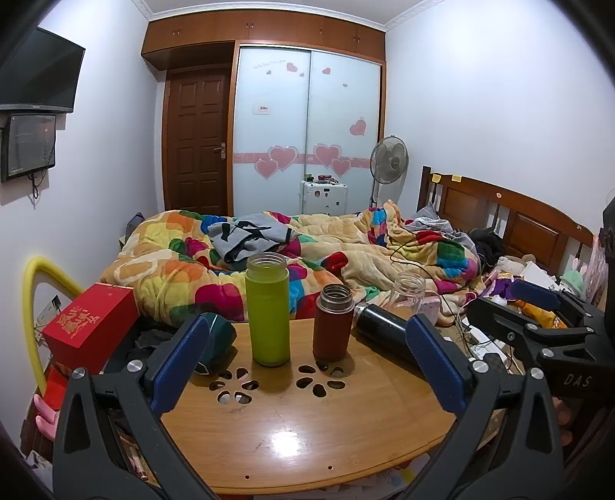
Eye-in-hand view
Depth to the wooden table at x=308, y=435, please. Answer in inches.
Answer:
Approximately 9.3 in.
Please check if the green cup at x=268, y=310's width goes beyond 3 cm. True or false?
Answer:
True.
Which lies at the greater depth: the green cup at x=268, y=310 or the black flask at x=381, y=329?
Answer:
The black flask.
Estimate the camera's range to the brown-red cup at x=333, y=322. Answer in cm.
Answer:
Approximately 33.6 cm.
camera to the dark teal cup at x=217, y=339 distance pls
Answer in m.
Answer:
Approximately 0.330 m.
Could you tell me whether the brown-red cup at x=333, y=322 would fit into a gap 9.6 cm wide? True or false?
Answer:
True.
